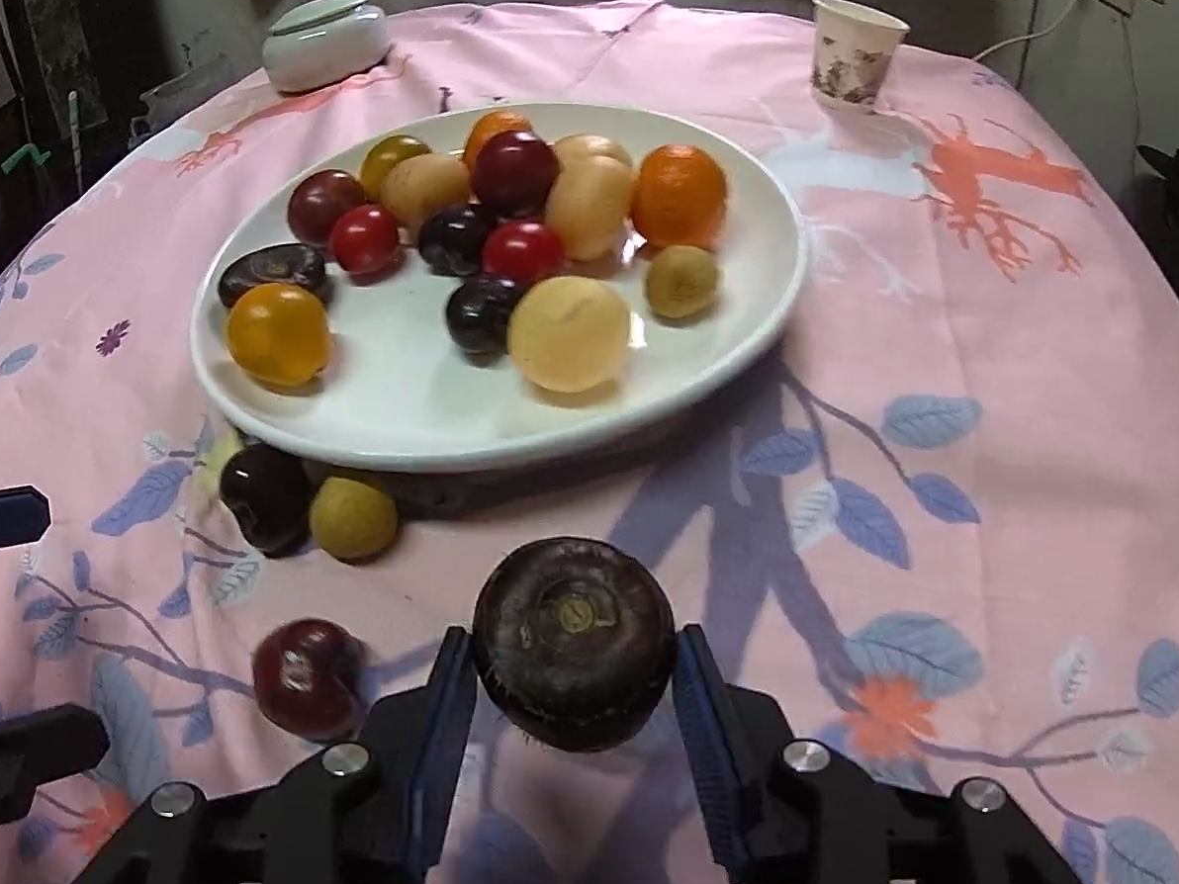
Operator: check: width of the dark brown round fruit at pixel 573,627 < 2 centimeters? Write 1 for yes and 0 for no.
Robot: 0
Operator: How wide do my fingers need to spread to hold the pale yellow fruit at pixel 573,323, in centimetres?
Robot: 4
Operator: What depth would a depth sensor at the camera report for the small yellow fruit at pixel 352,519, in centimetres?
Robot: 16
